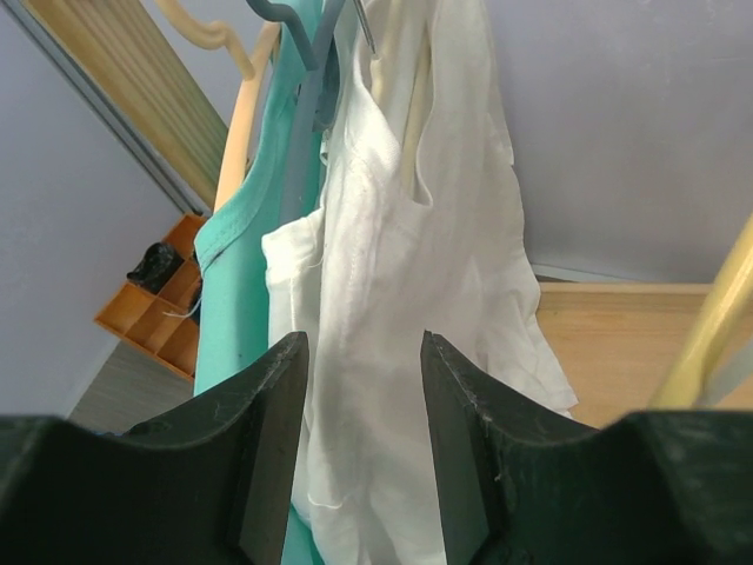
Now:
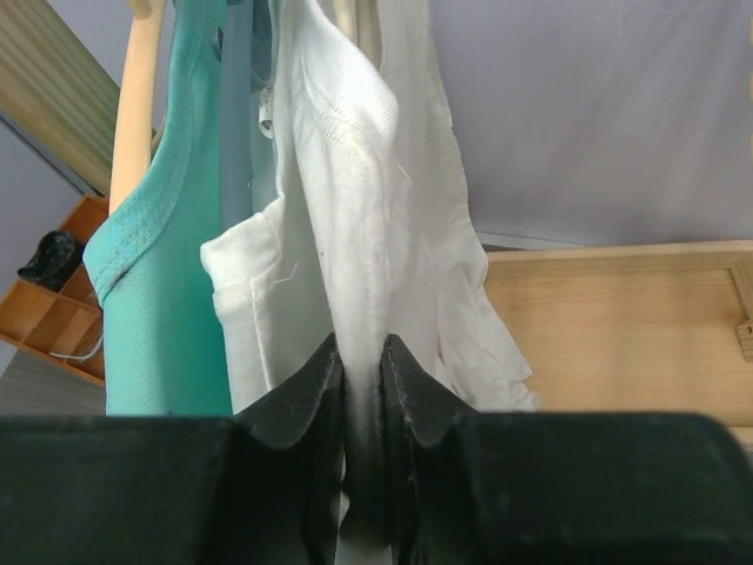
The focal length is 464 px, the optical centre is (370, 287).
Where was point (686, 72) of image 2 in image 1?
[738, 116]
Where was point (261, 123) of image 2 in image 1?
[321, 154]
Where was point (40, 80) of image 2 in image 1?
[175, 122]
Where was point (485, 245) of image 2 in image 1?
[541, 276]
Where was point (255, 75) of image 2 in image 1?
[318, 120]
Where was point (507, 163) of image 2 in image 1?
[562, 198]
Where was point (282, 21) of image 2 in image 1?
[345, 81]
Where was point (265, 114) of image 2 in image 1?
[324, 148]
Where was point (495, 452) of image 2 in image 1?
on the gripper
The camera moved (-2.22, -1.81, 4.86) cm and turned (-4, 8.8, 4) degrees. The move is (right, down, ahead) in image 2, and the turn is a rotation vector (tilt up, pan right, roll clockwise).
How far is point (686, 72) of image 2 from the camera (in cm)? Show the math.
Match in image 1: (738, 116)
Lens distortion: small
Without the rotation = (738, 116) rotated by (4, -8.8, -4) degrees = (630, 76)
Disparity in x = 630 - 686 = -56 px
Pixels from centre = 630 - 370 = 260 px
Depth = (focal length * move right - pixels from centre * move ahead) / disparity = (464 * (-2.22) - 260 * 4.86) / (-56) = (-1030.08 - 1263.6) / (-56) = -2293.68 / (-56) = 41.0 cm
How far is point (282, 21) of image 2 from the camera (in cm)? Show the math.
Match in image 1: (345, 81)
Lens distortion: small
Without the rotation = (345, 81) rotated by (4, -8.8, -4) degrees = (254, 40)
Disparity in x = 254 - 282 = -28 px
Pixels from centre = 254 - 370 = -116 px
Depth = (focal length * move right - pixels from centre * move ahead) / disparity = (464 * (-2.22) - (-116) * 4.86) / (-28) = (-1030.08 - (-563.76)) / (-28) = -466.32 / (-28) = 16.7 cm
